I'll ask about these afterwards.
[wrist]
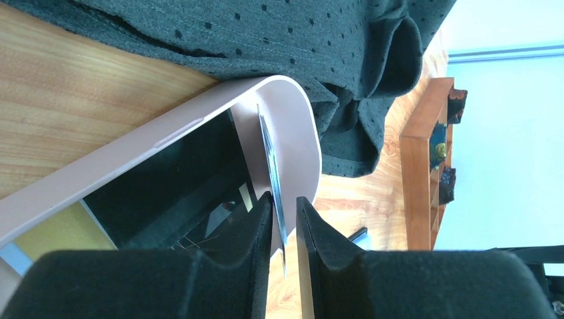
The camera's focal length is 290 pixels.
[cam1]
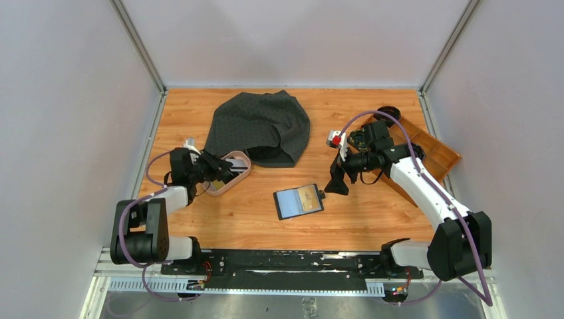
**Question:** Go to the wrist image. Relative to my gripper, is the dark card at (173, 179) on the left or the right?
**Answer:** Left.

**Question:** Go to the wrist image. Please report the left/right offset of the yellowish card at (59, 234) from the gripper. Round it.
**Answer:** 4 inches left.

